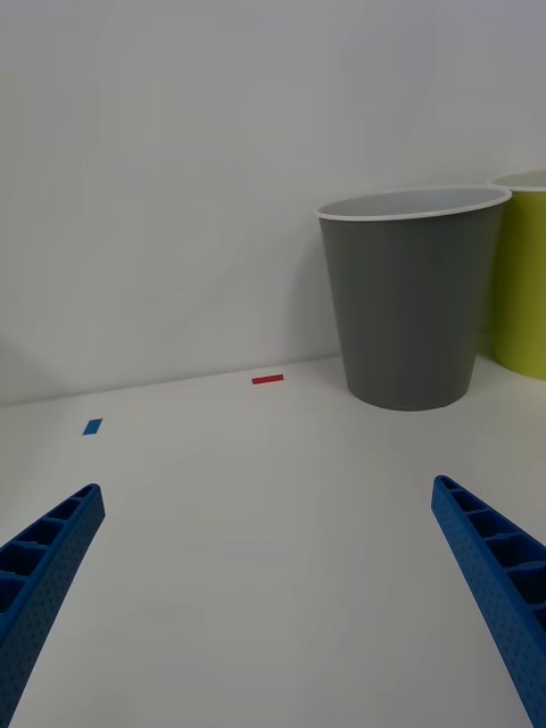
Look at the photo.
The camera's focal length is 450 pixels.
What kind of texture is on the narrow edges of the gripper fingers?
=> Small raised dots or bumps
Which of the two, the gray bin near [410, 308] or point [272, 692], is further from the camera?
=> The gray bin near [410, 308].
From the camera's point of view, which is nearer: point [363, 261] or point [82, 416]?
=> Point [363, 261].
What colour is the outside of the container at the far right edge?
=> Yellow-green
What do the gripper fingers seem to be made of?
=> Plastic or rubber
